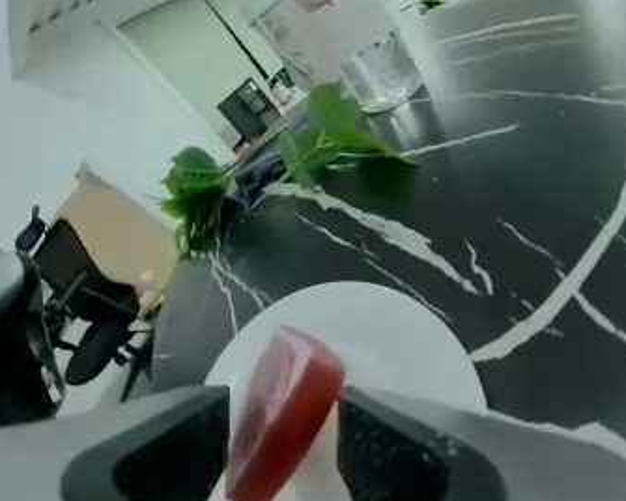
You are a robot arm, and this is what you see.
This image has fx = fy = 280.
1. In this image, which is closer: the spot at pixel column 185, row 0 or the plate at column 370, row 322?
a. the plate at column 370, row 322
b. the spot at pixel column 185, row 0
a.
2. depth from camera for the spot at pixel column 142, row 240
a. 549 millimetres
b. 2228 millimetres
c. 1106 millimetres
b.
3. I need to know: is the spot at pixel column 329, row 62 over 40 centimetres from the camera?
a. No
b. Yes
a.
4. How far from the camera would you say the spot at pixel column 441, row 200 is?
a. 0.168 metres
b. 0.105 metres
a.
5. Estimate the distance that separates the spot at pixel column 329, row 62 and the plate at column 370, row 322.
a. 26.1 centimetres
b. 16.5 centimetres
a.
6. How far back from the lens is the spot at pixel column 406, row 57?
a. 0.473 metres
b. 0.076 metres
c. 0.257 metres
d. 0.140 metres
c.
